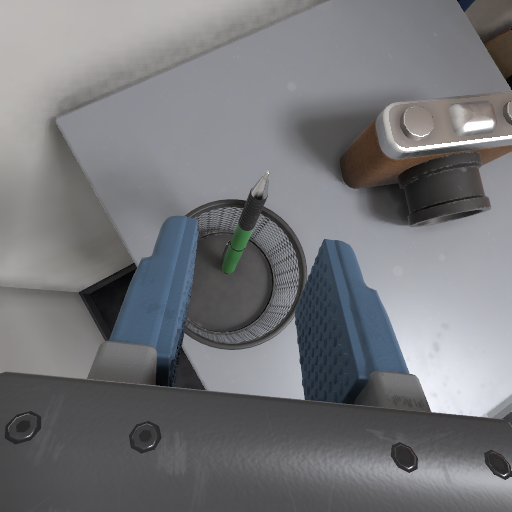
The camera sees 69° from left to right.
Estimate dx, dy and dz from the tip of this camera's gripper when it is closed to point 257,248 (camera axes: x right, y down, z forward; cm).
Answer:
(0.3, -1.1, 16.8)

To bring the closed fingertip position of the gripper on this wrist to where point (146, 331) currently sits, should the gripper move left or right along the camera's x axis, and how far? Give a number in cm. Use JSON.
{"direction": "left", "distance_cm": 2.2}

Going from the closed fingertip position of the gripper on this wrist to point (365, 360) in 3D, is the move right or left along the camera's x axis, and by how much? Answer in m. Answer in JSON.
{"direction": "right", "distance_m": 0.027}

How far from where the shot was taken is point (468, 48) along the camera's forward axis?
1.172ft

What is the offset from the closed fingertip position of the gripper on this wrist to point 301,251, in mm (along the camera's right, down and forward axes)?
(27, -8, 75)

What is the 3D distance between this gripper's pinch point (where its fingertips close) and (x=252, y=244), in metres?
0.169

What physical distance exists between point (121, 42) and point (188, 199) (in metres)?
0.124

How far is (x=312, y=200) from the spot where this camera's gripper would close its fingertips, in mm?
197

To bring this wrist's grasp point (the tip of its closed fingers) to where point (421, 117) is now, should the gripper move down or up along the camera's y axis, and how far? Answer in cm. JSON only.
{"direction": "up", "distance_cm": 9.5}

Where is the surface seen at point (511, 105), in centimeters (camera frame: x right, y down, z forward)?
(17.5, -10.3, 25.3)

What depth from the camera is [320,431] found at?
0.208 ft

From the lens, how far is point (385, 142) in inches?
9.68

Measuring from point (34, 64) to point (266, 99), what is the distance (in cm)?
17.4

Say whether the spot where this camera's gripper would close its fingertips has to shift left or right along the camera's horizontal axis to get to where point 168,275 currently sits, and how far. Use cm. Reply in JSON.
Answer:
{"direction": "left", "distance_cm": 2.1}

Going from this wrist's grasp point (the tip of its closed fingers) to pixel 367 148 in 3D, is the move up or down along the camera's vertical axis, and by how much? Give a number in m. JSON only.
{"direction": "up", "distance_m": 0.084}

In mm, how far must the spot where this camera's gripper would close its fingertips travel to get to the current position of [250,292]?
165

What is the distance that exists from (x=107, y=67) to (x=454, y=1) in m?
0.335

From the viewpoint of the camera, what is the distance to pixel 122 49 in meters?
0.281

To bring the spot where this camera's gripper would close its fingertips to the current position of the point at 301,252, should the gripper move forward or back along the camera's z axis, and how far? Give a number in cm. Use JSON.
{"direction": "forward", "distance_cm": 7.5}

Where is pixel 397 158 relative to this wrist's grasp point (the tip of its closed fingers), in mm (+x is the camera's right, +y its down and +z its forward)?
(99, -72, 121)
